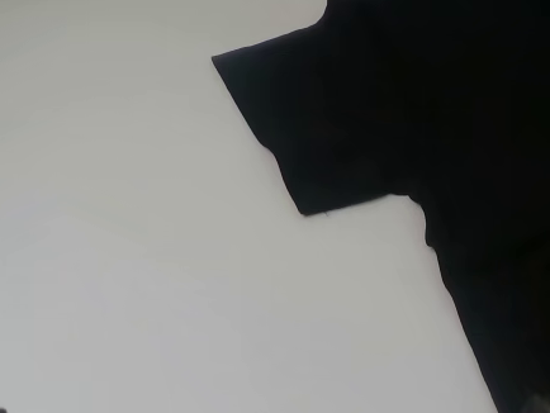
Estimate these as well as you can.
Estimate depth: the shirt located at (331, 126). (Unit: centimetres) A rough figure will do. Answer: Approximately 52 cm
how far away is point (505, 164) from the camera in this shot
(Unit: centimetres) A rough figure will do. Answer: Approximately 50 cm
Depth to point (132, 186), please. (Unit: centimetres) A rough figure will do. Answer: Approximately 49 cm
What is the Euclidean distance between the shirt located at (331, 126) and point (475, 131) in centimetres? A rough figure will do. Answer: Approximately 9 cm
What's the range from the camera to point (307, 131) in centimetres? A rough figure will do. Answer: Approximately 52 cm
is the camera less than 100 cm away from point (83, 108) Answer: Yes
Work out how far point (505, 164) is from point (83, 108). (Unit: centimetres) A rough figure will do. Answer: Approximately 29 cm
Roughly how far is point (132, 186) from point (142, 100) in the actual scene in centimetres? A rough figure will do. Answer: Approximately 8 cm
